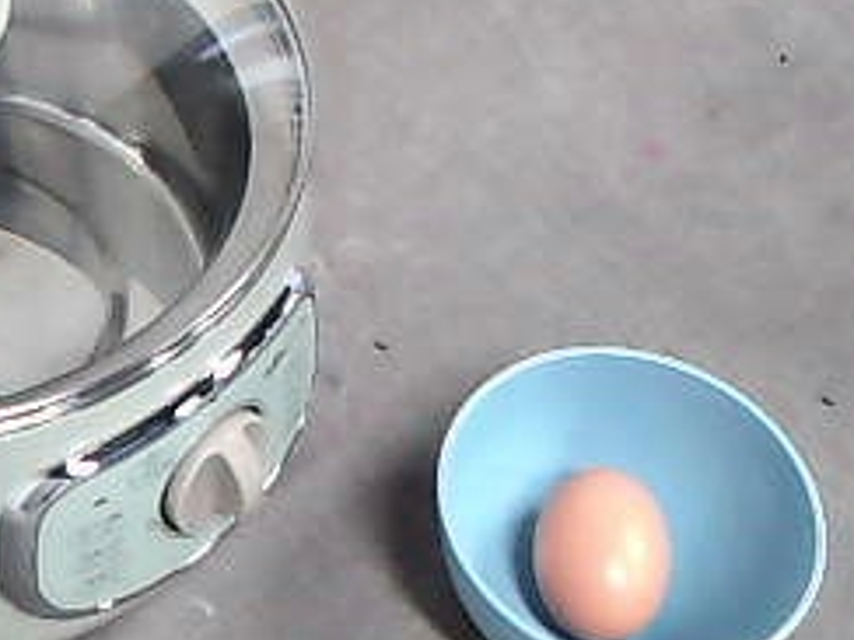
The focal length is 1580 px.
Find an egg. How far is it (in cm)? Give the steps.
Position in the image: (603, 554)
Endpoints: (533, 557), (670, 557)
Apparent span = 670 - 533 = 137 px
Actual span ≈ 4.2 cm
Distance = focal length × actual span / apparent span = 1580 × 4.2 / 137 = 48.4 cm
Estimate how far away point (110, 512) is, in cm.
42.2
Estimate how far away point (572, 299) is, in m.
0.601
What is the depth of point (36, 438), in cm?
39.0
